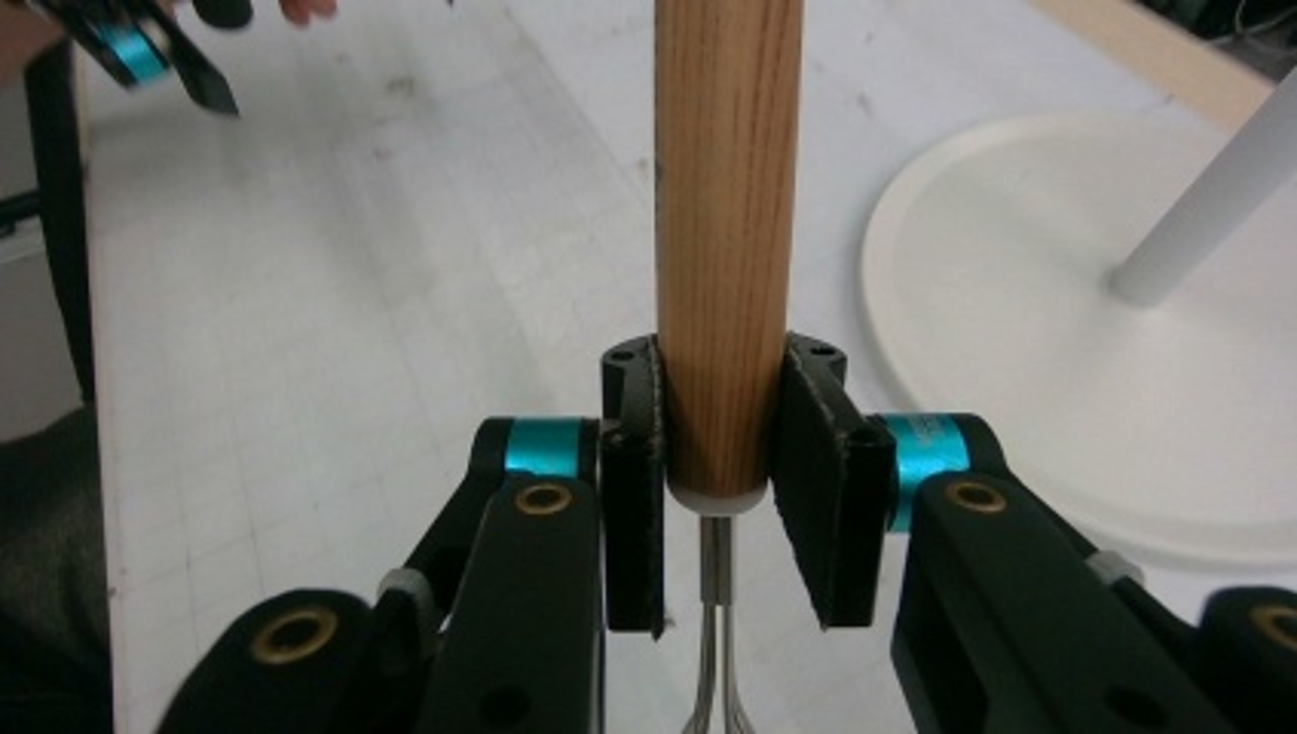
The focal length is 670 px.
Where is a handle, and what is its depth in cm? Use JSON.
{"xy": [726, 38], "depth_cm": 7.4}
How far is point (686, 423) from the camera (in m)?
0.09
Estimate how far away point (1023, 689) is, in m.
0.05
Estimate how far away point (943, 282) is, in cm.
26.2
